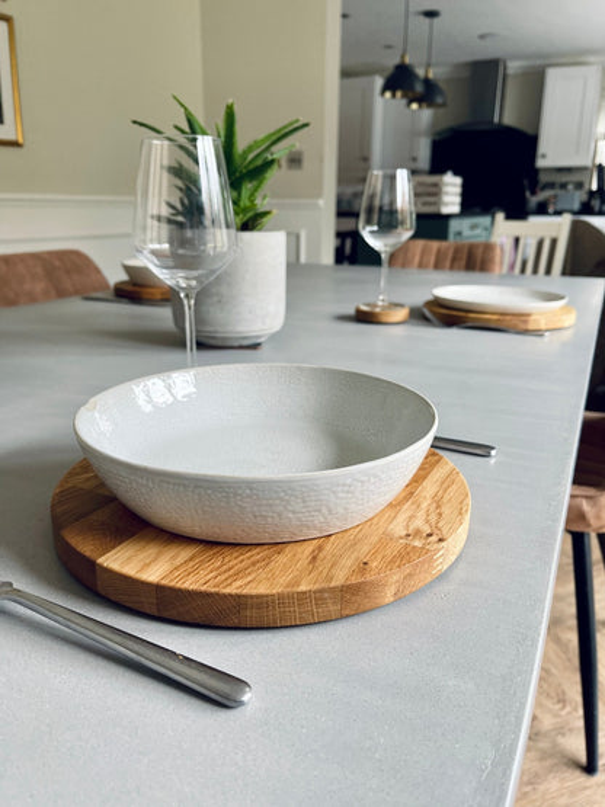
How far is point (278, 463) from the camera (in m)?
0.461
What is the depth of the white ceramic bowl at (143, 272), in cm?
128.3
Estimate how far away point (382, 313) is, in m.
1.103
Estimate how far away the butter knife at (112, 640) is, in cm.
27.4
